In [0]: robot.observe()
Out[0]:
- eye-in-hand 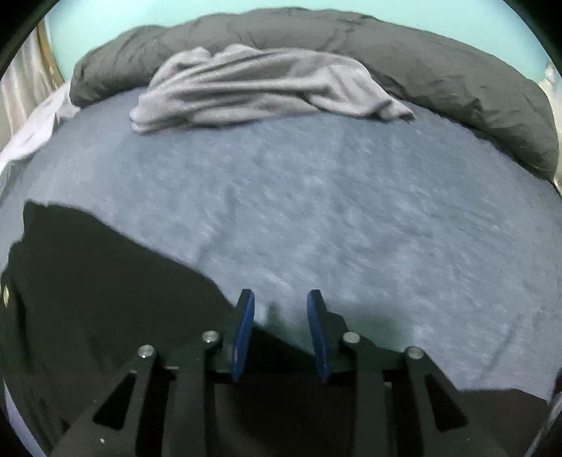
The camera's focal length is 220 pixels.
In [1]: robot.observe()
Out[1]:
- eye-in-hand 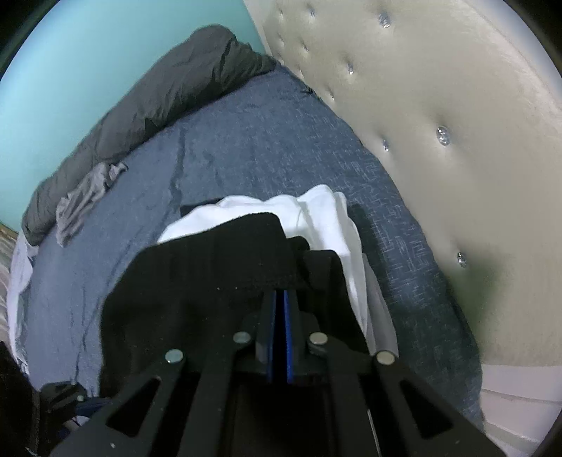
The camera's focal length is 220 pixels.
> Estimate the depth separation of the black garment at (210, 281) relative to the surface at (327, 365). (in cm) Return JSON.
{"result_cm": 7}
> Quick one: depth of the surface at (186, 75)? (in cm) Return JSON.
{"result_cm": 52}
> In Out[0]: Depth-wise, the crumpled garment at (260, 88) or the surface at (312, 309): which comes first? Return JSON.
{"result": "surface at (312, 309)"}
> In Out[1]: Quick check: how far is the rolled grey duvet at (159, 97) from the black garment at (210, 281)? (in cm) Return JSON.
{"result_cm": 80}
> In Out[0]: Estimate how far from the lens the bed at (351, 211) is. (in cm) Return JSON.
{"result_cm": 21}
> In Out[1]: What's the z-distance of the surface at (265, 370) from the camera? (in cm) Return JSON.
{"result_cm": 6}
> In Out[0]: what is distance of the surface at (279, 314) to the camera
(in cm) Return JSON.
{"result_cm": 16}
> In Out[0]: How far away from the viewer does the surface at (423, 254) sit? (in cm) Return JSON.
{"result_cm": 19}
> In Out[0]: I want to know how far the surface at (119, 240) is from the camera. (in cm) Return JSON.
{"result_cm": 17}
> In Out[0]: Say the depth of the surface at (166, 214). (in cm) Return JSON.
{"result_cm": 21}
